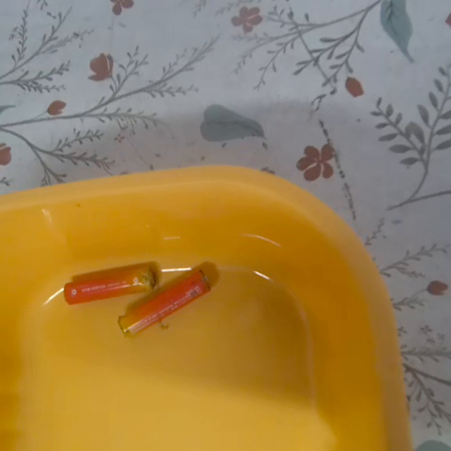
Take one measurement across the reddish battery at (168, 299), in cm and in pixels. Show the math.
Actual size ≈ 4.4 cm
Opposite edges: (121, 328), (206, 277)
Size in the image = √((206 − 121)² + (328 − 277)²) = 99 px
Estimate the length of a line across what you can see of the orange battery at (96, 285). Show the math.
Actual size ≈ 4.5 cm
Opposite edges: (64, 291), (156, 275)
Size in the image = √((156 − 64)² + (291 − 275)²) = 93 px
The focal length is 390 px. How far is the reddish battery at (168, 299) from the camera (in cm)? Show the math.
Distance from the camera = focal length × actual size ÷ size in the image = 390 × 4.4 ÷ 99 = 17.3 cm
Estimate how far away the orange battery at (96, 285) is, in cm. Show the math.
Distance from the camera = focal length × actual size ÷ size in the image = 390 × 4.5 ÷ 93 = 18.9 cm
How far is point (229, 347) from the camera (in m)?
0.17
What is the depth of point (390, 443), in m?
0.10
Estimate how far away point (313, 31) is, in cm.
18.7
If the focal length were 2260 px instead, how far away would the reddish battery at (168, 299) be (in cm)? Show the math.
Distance from the camera = focal length × actual size ÷ size in the image = 2260 × 4.4 ÷ 99 = 100.4 cm
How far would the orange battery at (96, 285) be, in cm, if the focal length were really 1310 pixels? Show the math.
Distance from the camera = focal length × actual size ÷ size in the image = 1310 × 4.5 ÷ 93 = 63.4 cm
